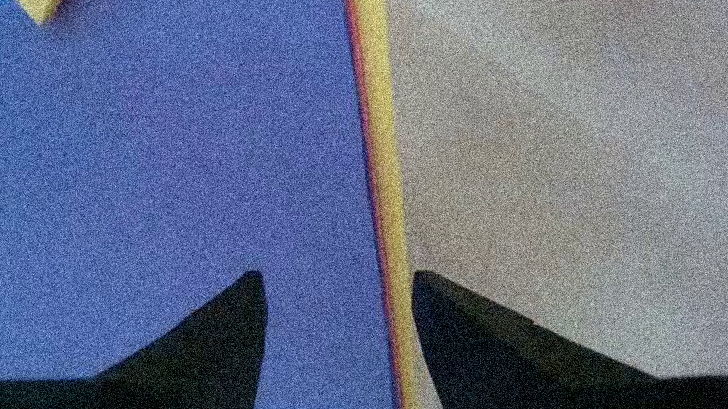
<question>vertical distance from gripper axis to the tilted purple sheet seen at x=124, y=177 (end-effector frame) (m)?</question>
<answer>Up: 0.008 meters</answer>
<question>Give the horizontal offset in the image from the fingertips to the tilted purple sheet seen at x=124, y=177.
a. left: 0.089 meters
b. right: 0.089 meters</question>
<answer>a.</answer>
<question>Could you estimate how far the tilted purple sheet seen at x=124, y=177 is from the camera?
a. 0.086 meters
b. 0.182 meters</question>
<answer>b.</answer>
